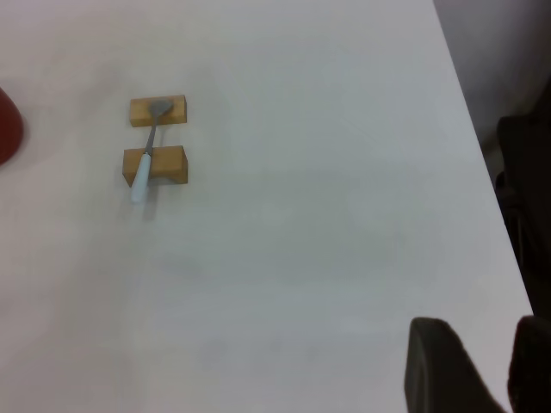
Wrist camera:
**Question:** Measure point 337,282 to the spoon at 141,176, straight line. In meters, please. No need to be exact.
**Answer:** That's roughly 0.21 m.

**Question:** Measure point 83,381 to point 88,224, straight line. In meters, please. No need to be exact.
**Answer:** That's roughly 0.15 m.

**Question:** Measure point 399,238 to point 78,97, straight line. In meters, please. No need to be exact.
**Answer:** That's roughly 0.39 m.

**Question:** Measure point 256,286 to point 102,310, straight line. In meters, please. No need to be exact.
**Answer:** That's roughly 0.14 m.

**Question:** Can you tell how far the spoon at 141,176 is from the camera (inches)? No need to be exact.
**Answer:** Roughly 20 in from the viewpoint.

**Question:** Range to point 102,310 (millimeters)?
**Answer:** Depth: 484 mm.

